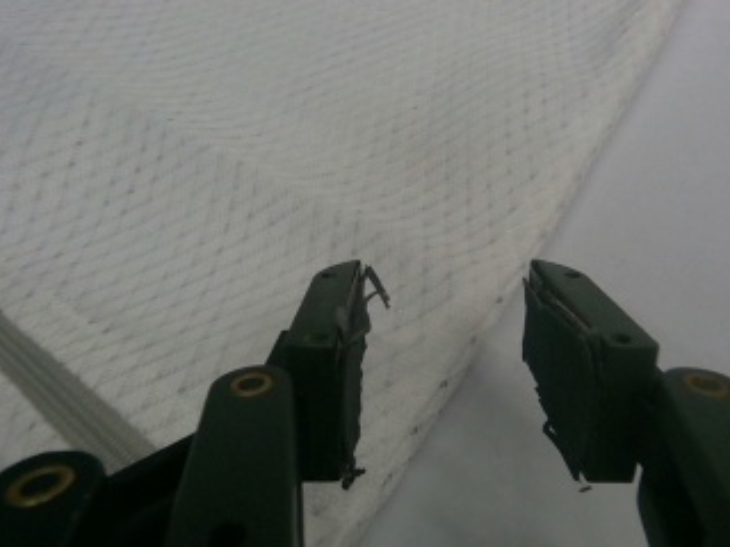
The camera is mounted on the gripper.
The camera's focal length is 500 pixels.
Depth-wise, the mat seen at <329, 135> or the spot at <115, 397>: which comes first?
The spot at <115, 397>
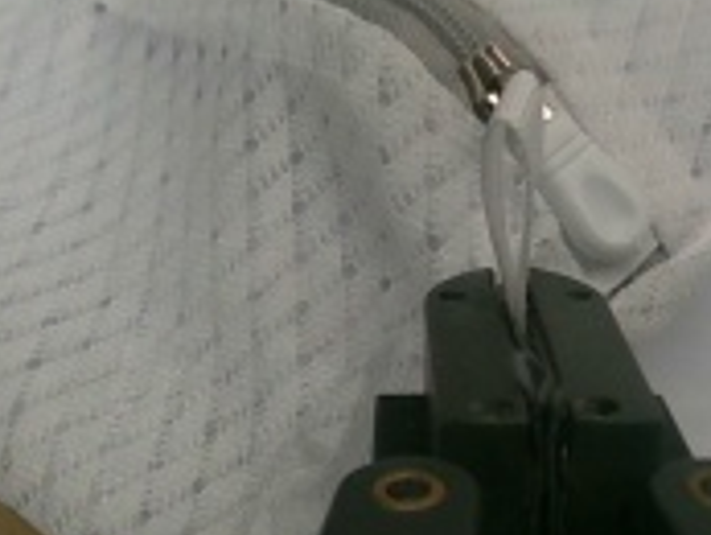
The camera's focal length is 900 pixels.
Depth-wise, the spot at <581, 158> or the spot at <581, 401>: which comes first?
The spot at <581, 401>
